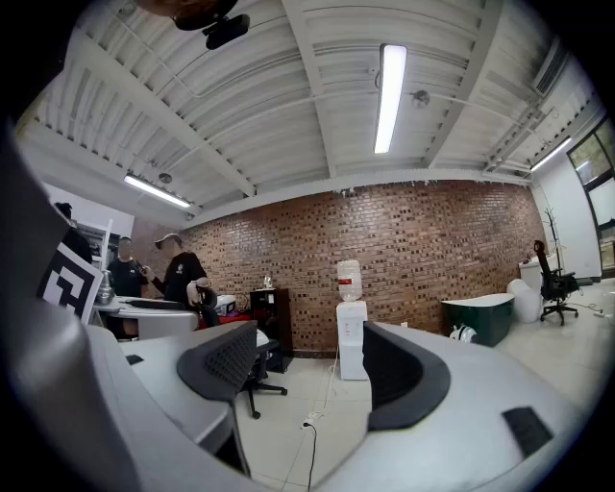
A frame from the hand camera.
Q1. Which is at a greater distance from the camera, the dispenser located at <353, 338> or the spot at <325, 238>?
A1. The spot at <325, 238>

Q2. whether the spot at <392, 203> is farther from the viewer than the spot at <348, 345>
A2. Yep

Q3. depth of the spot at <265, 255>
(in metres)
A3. 2.22 metres

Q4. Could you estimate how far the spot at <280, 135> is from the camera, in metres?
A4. 1.56 metres

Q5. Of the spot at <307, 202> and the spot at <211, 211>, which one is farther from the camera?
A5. The spot at <211, 211>

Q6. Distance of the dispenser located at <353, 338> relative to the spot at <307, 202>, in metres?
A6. 1.94 metres

